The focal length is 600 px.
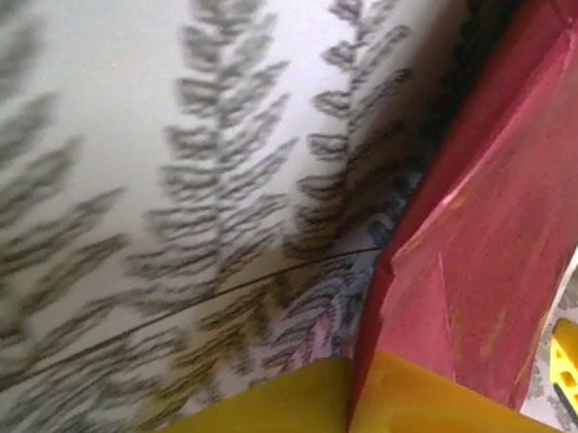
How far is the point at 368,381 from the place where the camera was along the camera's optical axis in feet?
0.266

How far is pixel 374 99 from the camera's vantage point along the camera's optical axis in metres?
0.073

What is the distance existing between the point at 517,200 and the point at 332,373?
53 millimetres

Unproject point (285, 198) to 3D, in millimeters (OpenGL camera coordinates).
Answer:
(0, 2, -68)

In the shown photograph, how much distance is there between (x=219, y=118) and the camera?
0.051m

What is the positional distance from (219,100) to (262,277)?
2.9 centimetres

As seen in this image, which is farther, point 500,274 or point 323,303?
point 500,274

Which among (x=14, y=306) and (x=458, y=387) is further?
(x=458, y=387)

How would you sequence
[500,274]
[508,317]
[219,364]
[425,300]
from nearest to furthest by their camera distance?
[219,364] < [425,300] < [500,274] < [508,317]

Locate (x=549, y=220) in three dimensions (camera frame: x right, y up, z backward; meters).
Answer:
(0.062, -0.001, -0.139)

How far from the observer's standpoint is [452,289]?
0.110 meters

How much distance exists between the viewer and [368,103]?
7.2 cm

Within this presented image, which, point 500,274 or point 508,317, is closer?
point 500,274

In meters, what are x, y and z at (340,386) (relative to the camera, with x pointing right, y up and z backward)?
(0.007, -0.022, -0.082)

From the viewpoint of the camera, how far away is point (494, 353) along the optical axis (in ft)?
0.505

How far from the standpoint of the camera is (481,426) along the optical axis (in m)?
0.070

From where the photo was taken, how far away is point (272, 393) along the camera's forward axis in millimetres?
81

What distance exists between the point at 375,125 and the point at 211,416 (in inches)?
1.64

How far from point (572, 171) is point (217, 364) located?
0.323 feet

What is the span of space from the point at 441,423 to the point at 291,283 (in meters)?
0.026

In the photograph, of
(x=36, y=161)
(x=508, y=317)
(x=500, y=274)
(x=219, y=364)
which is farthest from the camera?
(x=508, y=317)

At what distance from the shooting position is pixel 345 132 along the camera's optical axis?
71 mm

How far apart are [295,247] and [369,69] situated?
2.4 cm
